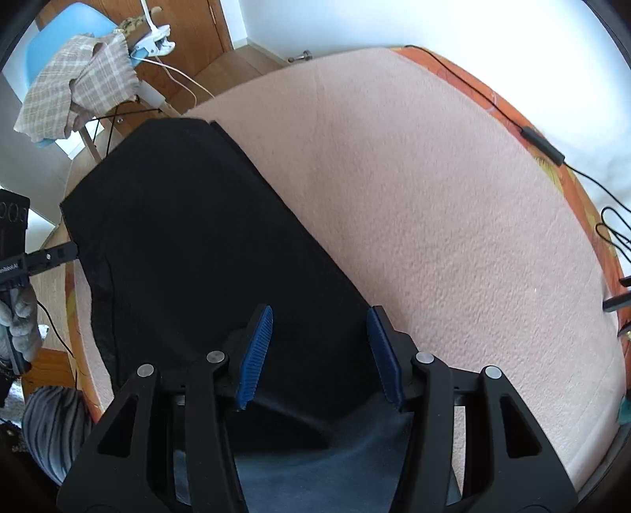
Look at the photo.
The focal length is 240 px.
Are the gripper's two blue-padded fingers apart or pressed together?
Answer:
The two fingers are apart, with a clear gap between them.
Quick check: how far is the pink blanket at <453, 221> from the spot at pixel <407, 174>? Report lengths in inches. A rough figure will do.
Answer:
Looks like 2 inches.
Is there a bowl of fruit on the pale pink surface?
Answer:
No, there isn't.
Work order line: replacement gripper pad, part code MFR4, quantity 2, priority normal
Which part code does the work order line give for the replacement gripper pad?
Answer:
The part code given is MFR4.
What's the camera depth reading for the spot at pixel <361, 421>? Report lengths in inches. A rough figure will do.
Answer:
The spot at pixel <361, 421> sits about 4 inches away.
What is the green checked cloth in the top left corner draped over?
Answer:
The checked cloth is beige, not green; it's over a light blue chair.
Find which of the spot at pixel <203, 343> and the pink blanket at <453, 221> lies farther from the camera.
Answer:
The farther one is the pink blanket at <453, 221>.
